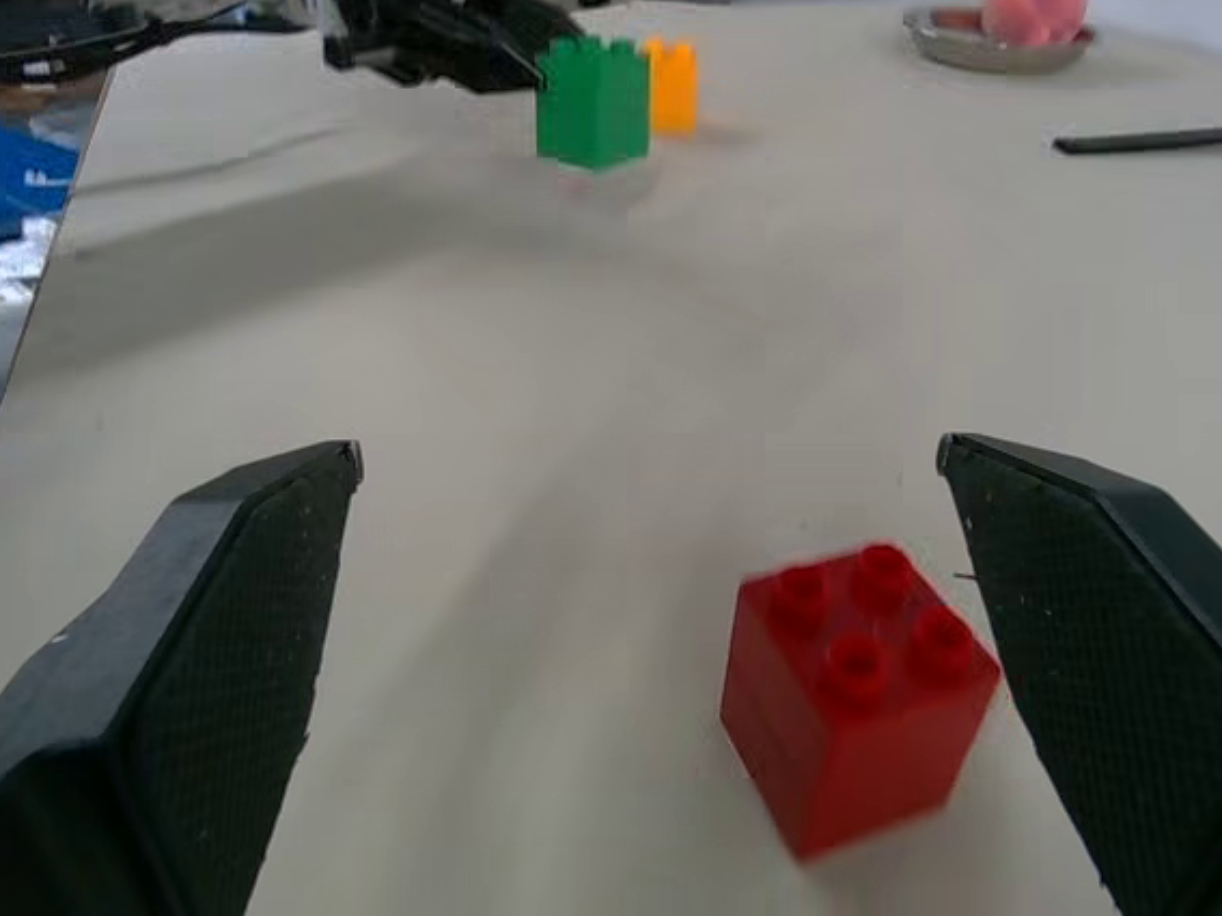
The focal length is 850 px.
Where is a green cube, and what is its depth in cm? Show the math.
Position in the image: (595, 95)
Edge pixels: (593, 37), (593, 169)
Apparent size = 169 − 37 = 132 px
True size ≈ 5.4 cm
Depth = focal length × true size ÷ apparent size = 850 × 5.4 ÷ 132 = 34.8 cm
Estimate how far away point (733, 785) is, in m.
0.154
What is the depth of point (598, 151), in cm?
37.2
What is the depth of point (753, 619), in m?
0.143
